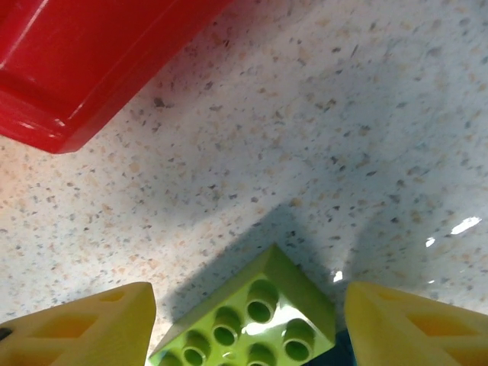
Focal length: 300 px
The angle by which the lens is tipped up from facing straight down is 22 degrees.
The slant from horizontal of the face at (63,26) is 52 degrees.
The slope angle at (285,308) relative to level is 2 degrees.
